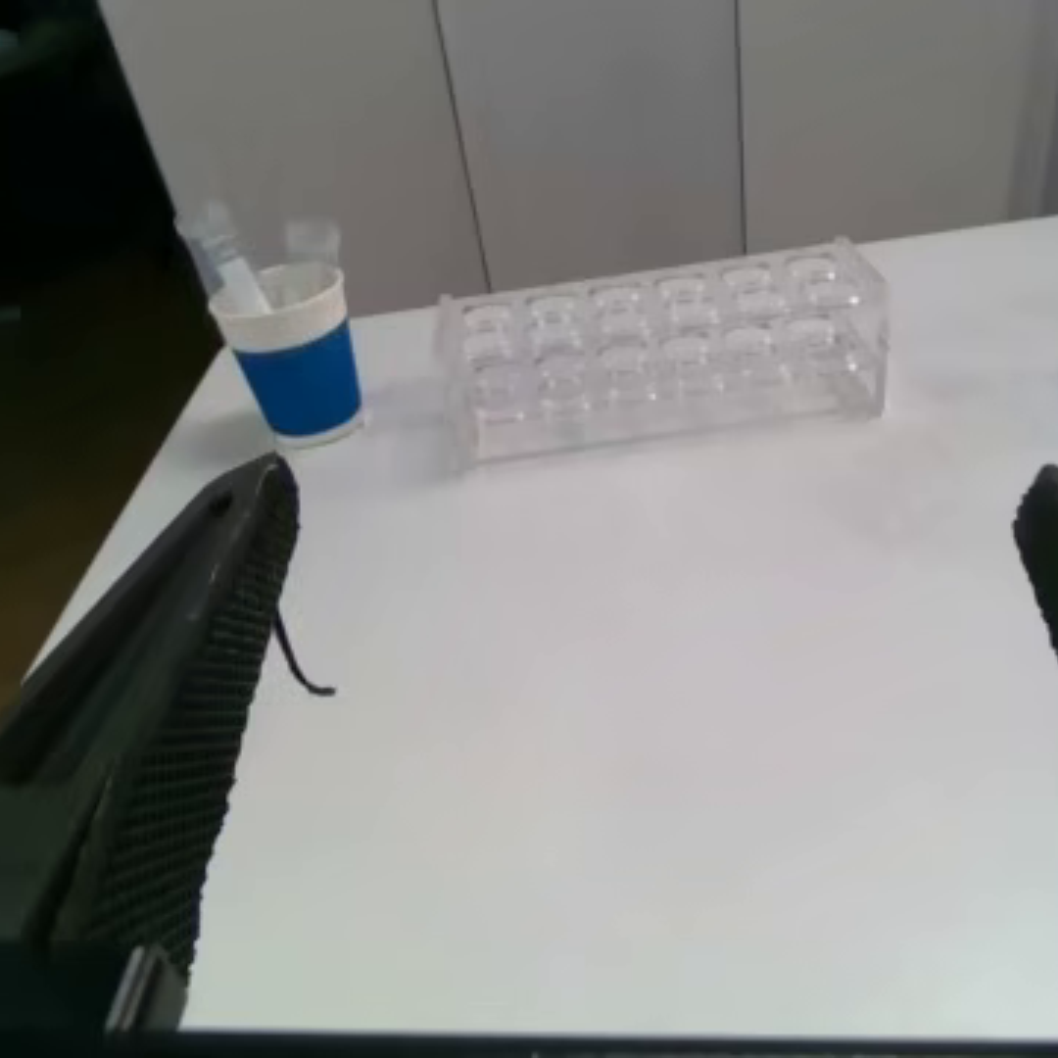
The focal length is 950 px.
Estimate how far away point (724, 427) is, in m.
0.53
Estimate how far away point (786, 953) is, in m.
0.28
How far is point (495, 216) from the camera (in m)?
1.40
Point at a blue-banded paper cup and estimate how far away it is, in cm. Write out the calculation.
Location: (286, 342)
Edge pixels: (265, 270), (345, 431)
Span in pixels = sqrt((345 - 265)**2 + (431 - 270)**2) = 180 px
Real span ~ 10.3 cm
Distance = focal length * real span / span in pixels = 950 * 10.3 / 180 = 54.4 cm
